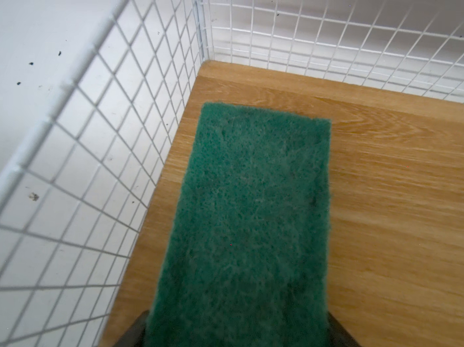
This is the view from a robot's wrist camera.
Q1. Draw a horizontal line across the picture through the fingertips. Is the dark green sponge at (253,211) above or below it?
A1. above

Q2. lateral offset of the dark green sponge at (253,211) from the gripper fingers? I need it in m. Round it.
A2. right: 0.01 meters

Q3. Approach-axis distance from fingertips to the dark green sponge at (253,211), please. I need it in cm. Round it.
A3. 2 centimeters

